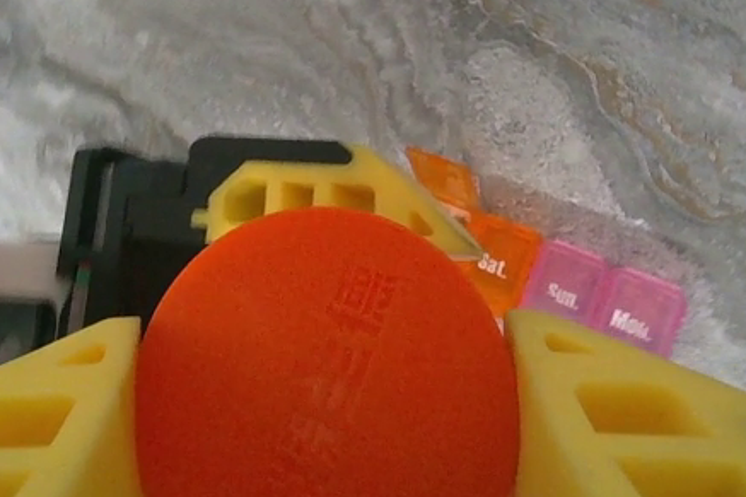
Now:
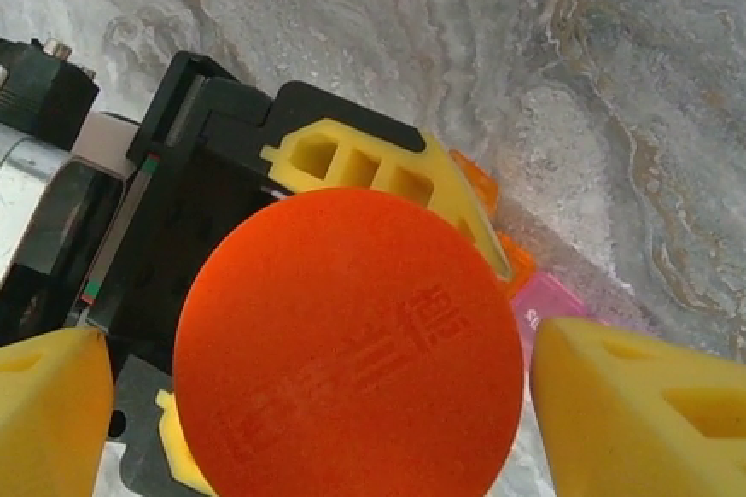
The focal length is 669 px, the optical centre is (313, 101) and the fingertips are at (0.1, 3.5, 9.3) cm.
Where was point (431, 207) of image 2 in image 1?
[376, 212]
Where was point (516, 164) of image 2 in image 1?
[484, 138]
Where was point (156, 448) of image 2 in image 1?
out of view
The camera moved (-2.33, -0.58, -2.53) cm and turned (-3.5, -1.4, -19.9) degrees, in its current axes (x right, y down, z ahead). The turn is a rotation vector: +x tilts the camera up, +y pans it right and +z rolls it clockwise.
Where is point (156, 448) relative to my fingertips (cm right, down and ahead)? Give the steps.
Same point in image 1: out of view, so can't triangulate
Depth: about 15.1 cm
Right of the camera = (x - centre x) * depth / focal length = (156 - 313) * 15.1 / 669 = -3.5 cm
Down from the camera = (y - centre y) * depth / focal length = (448 - 101) * 15.1 / 669 = 7.8 cm
From the fingertips = (right, down, depth) - fingertips = (-3.5, 7.8, 15.1) - (0.1, 3.5, 9.3) = (-3.6, 4.3, 5.8) cm
Would closing now pinch that exact spot? no
